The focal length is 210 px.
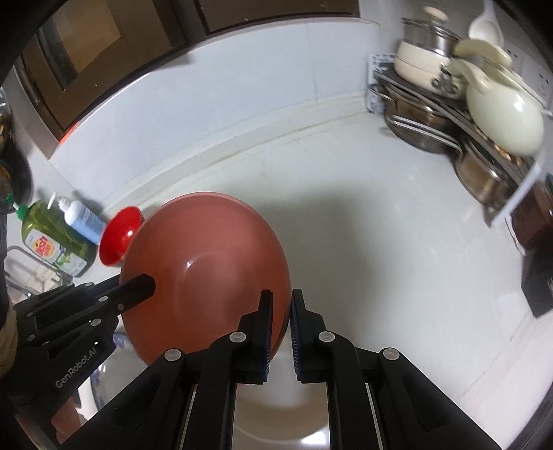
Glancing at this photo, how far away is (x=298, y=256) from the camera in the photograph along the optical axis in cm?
28.1

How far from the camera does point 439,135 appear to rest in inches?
10.69

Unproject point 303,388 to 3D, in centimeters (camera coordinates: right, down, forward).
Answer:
(2.8, 17.1, 19.7)

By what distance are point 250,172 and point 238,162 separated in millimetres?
45

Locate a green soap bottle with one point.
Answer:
(52, 239)

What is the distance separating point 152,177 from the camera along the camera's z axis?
37.9 centimetres

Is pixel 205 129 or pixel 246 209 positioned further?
pixel 205 129

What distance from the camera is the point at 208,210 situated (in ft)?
0.454

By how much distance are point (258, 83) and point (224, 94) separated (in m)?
0.065

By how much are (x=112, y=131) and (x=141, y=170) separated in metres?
0.114

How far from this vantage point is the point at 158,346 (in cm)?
12.1

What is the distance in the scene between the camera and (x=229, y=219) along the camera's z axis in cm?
13.9

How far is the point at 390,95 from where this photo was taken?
1.011 ft

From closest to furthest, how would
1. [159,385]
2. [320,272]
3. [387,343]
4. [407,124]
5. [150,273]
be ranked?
[159,385] → [150,273] → [387,343] → [320,272] → [407,124]

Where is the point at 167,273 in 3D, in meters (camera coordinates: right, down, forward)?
(-0.086, 0.027, 0.146)

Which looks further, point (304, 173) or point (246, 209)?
point (304, 173)

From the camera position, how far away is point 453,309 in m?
0.199

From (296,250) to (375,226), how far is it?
0.118 metres
